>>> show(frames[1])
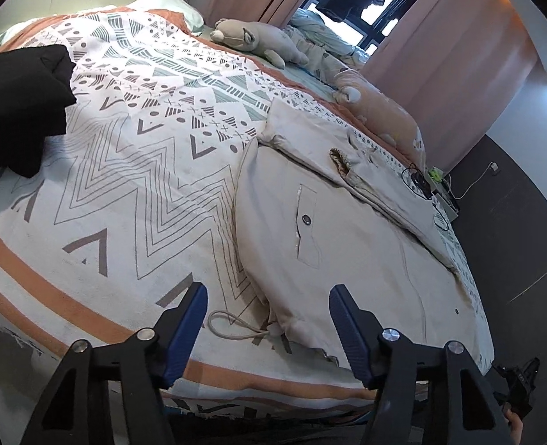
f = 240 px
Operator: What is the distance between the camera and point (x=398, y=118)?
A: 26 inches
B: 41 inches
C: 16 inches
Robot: B
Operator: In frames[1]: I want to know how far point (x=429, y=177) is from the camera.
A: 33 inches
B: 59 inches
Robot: B
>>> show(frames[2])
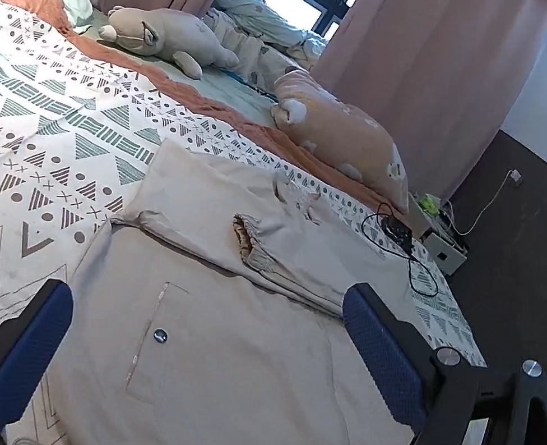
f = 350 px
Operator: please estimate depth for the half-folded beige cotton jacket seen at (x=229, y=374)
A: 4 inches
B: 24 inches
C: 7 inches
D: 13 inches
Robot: D
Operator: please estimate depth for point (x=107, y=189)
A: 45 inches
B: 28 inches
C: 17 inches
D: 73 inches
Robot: C
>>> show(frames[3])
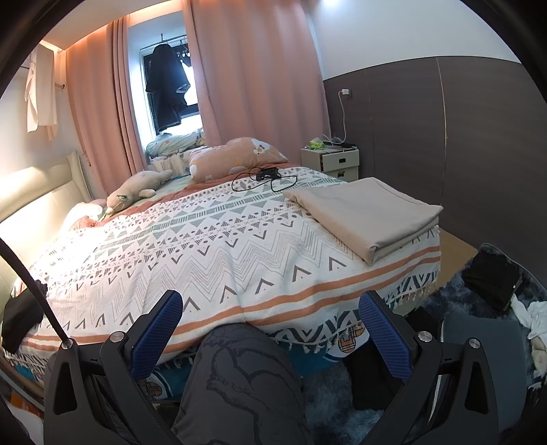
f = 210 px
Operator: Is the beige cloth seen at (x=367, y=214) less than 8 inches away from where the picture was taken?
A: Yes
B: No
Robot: B
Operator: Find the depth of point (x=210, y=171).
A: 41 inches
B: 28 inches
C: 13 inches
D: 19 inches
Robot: A
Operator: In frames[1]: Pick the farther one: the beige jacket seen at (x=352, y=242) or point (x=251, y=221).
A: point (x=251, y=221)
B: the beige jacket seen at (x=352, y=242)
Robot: B
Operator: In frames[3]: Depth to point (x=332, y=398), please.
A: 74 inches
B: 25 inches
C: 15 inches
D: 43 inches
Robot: C
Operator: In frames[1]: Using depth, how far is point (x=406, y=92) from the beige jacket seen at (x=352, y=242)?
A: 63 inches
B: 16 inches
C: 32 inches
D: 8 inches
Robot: A
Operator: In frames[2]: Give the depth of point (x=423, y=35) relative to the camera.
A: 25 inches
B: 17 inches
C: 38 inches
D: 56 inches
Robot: D
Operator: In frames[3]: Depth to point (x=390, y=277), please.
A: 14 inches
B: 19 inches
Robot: A
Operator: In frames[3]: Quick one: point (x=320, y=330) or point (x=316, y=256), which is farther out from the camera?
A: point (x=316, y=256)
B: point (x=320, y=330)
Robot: A
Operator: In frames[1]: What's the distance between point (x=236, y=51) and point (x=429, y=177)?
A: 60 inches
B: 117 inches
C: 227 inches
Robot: A
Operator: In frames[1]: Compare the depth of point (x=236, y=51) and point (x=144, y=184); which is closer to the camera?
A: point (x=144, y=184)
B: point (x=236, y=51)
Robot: A
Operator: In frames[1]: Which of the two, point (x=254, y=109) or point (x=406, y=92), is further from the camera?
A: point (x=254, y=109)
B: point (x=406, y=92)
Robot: B
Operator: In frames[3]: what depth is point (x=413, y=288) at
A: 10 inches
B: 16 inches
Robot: B
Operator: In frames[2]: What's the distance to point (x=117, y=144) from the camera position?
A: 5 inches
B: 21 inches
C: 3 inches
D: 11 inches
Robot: B
